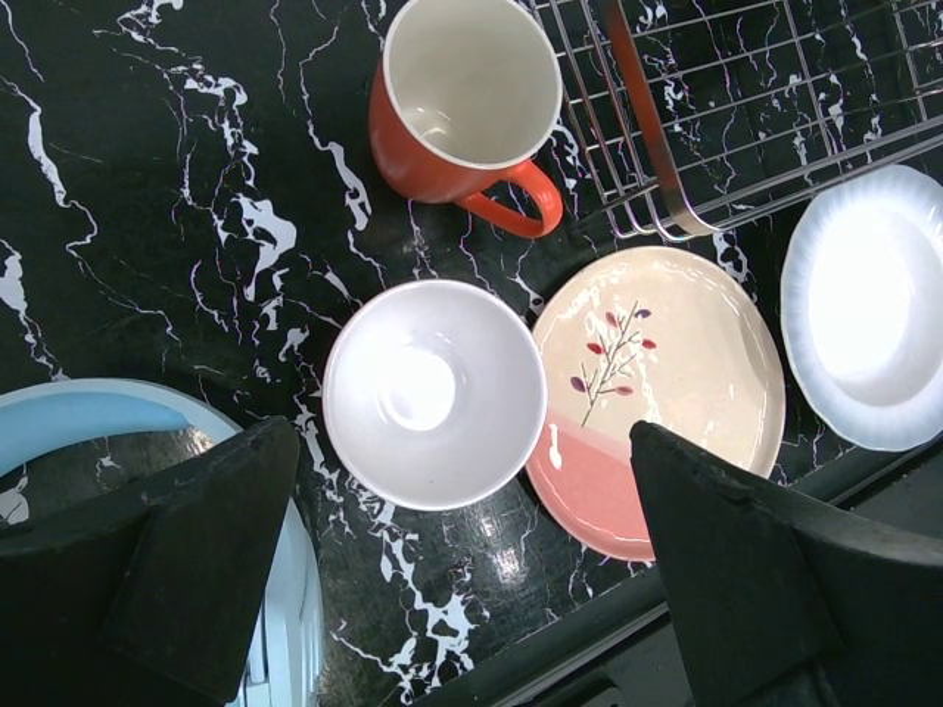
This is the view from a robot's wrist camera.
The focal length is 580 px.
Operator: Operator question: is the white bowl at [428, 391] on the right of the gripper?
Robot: no
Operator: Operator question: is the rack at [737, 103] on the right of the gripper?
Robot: yes
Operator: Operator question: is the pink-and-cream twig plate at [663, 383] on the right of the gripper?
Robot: yes
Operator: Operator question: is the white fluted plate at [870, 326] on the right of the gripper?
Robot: yes
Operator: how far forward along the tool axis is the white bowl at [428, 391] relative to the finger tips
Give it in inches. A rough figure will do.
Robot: 5 inches
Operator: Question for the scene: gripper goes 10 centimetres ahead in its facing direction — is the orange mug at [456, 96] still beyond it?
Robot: yes
